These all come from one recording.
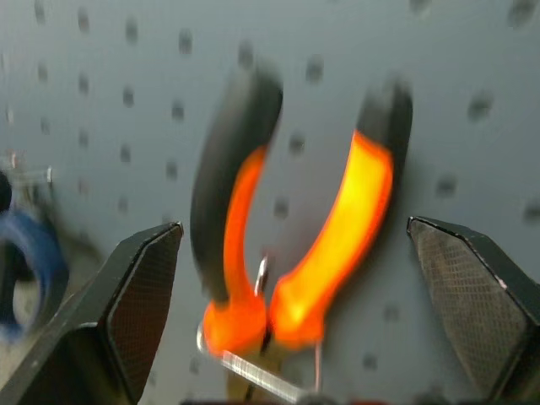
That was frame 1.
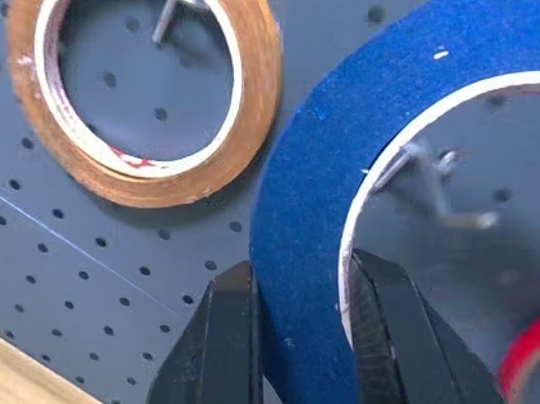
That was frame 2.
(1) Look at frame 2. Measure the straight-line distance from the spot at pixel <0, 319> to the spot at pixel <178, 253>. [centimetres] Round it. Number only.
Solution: 13
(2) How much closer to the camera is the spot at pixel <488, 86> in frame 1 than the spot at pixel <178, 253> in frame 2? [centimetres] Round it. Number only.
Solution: 13
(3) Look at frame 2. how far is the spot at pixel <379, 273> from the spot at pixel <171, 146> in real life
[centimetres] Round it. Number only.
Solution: 13
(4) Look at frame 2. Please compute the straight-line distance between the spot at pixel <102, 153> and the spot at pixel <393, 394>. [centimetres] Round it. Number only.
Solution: 16
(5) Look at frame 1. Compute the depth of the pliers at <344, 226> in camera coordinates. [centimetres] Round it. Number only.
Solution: 10
